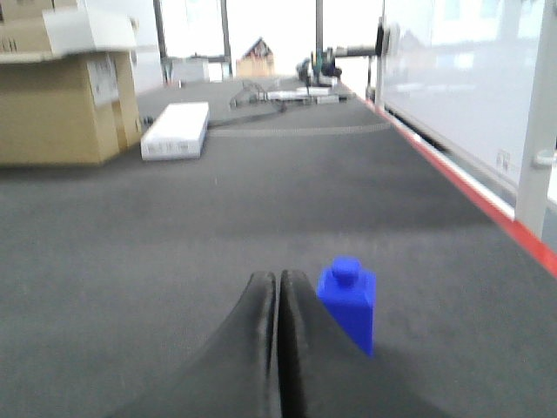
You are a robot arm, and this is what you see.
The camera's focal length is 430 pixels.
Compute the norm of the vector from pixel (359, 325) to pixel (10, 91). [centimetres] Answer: around 98.0 centimetres
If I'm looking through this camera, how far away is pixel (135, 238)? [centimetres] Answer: around 63.2 centimetres
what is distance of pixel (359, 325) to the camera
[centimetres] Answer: around 34.2 centimetres
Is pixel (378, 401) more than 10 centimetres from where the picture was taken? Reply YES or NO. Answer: NO
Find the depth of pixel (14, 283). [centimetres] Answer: around 52.2 centimetres
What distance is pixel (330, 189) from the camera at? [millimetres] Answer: around 811 millimetres
